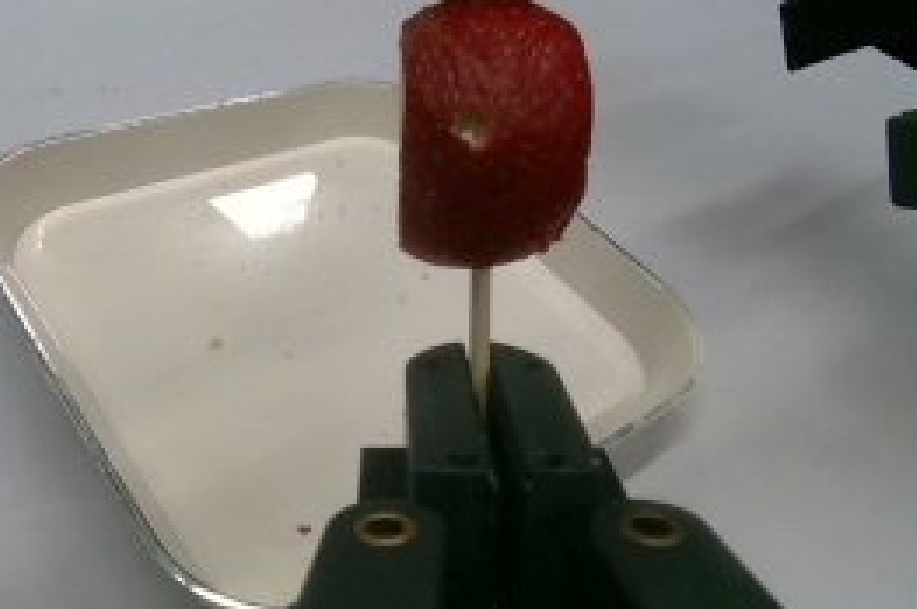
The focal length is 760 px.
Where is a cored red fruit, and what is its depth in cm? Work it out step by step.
Position in the image: (495, 124)
Opposite edges: (404, 133), (589, 133)
Size in the image = 589 - 404 = 185 px
Real size ≈ 2.1 cm
Depth = focal length × real size / size in the image = 760 × 2.1 / 185 = 8.6 cm
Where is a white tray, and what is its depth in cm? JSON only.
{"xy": [229, 309], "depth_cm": 19.5}
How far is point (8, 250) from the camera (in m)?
0.191
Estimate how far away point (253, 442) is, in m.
0.170
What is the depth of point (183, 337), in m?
0.187
